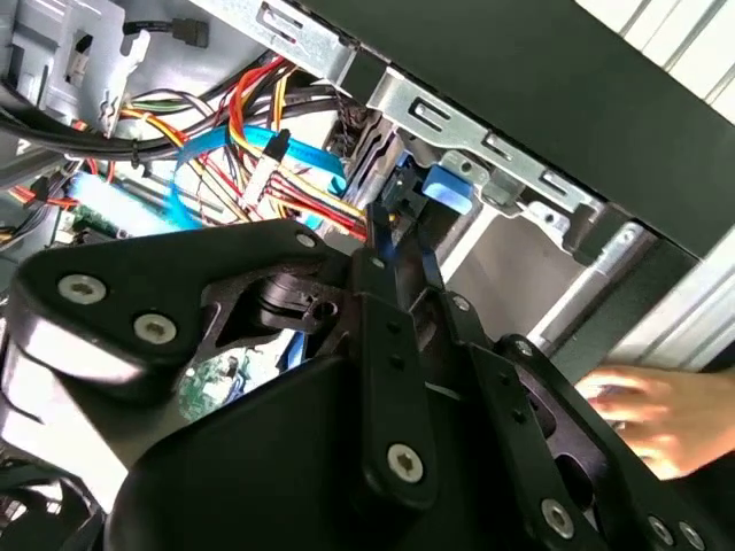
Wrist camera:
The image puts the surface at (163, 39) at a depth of 27 centimetres.
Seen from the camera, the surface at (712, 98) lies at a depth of 30 centimetres.
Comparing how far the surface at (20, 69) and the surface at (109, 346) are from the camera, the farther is the surface at (20, 69).
